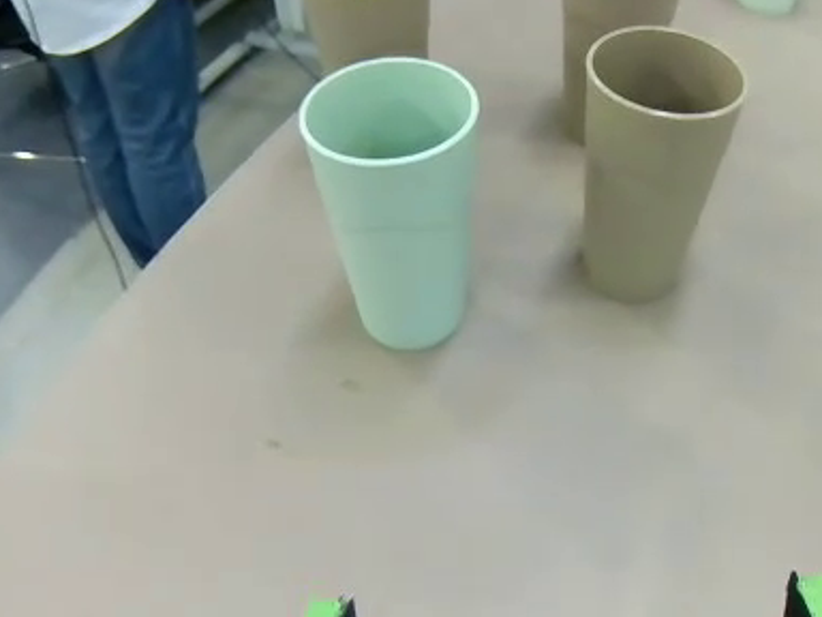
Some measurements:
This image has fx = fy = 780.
Between the claim that the mint cup at (390, 125) is further left than the taupe cup at (636, 189) and the claim that the taupe cup at (636, 189) is further left than the mint cup at (390, 125), which is correct, the first claim or the second claim?
The first claim.
Say the taupe cup at (636, 189) is blown leftward. Does it drift toward the edge or the middle of the image?
The middle.
